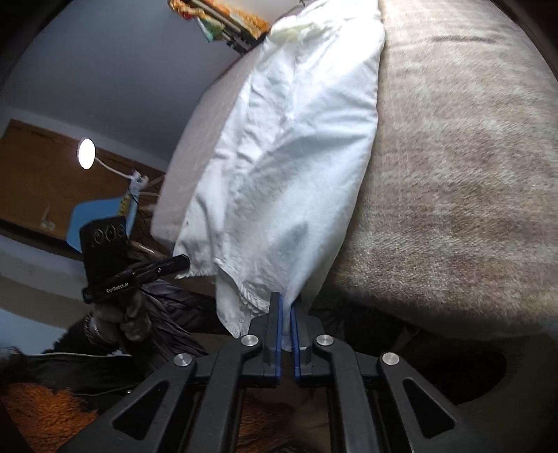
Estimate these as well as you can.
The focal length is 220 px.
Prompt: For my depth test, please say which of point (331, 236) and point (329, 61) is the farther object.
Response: Point (329, 61)

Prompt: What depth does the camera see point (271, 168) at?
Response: 16.9 cm

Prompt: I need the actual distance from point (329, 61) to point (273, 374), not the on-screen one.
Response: 25.9 cm

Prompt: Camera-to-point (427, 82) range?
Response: 11.3 cm

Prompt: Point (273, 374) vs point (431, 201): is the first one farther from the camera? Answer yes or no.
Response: No

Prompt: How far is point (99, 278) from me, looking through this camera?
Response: 19.5 cm

